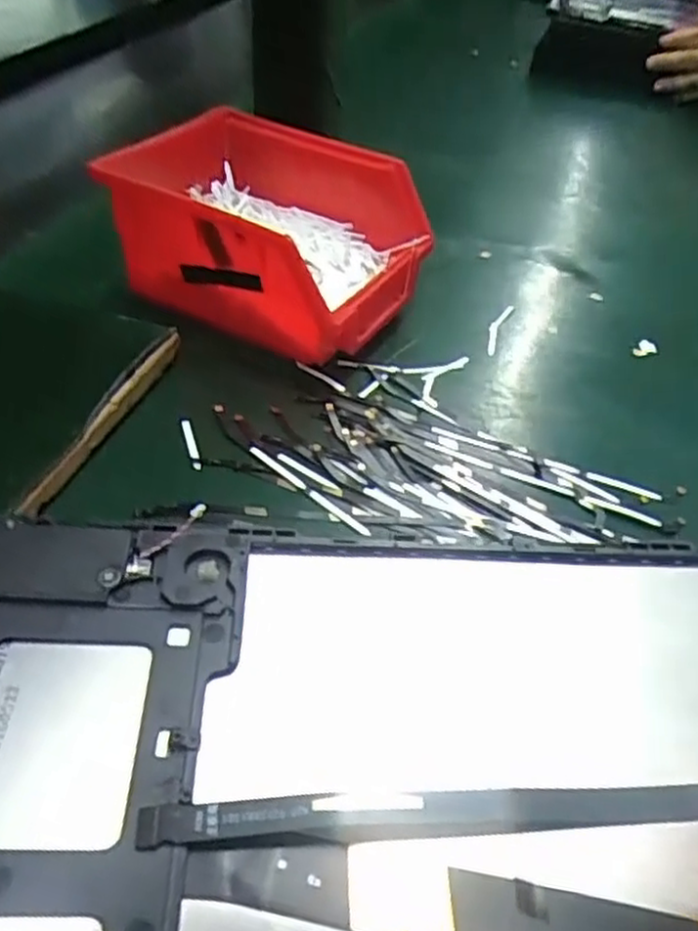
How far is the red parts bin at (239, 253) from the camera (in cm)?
39.0
